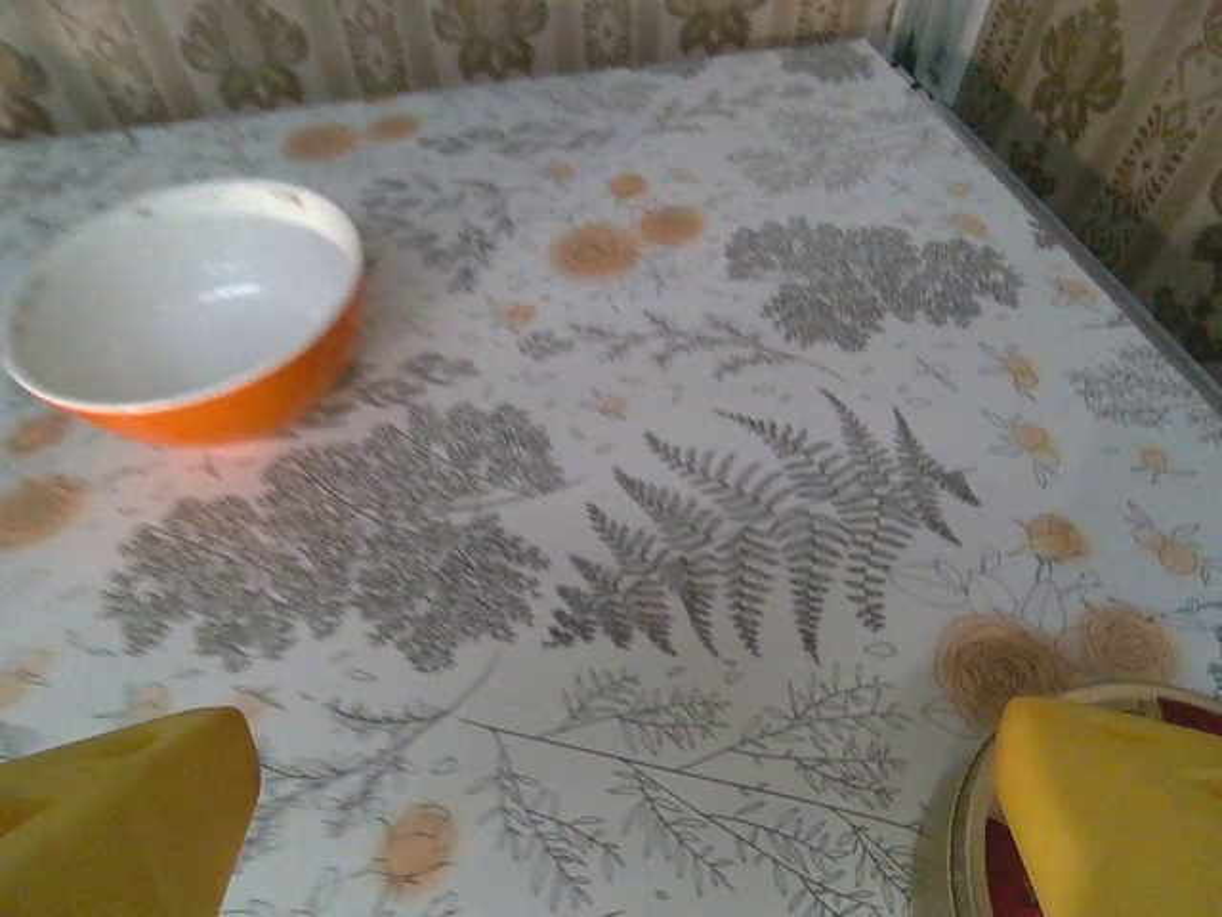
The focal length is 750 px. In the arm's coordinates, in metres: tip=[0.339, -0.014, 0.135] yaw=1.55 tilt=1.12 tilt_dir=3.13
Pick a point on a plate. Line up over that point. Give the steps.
Plate: pixel (961, 843)
Where the gripper would land: (633, 902)
Error right in the picture ≈ 0.075 m
Error up in the picture ≈ 0.006 m
Picture right, in the arm's axes = (cos(yaw), sin(yaw)) = (cos(1.55), sin(1.55)) = (0.021, 1.000)
Picture up, in the arm's axes = (-sin(yaw), cos(yaw)) = (-1.000, 0.021)
Move = error right · picture right + error up · picture up = 0.075 · (0.021, 1.000) + 0.006 · (-1.000, 0.021) = (-0.004, 0.075) m
Goal = tip + move = (0.339, -0.014) + (-0.004, 0.075) = (0.335, 0.061) m
Length of the move = √((-0.004)² + 0.075²) = 0.075 m
Lined up before moving (within 0.02 m)? 0.075 ≥ 0.02, so no
